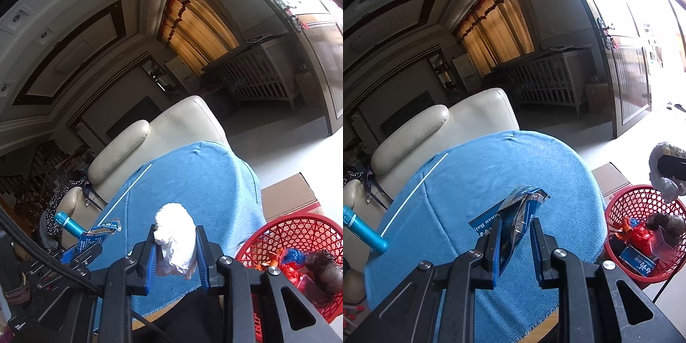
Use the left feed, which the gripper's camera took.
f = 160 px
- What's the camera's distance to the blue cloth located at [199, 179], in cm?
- Roughly 46.9 cm from the viewpoint.
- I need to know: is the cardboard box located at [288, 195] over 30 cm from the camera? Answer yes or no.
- yes
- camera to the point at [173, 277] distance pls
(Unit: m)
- Maybe 0.262 m.
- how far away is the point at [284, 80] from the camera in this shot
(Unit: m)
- 1.152 m.
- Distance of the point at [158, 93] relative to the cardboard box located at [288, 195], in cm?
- Around 430.1 cm.
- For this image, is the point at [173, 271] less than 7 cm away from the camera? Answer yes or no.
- no
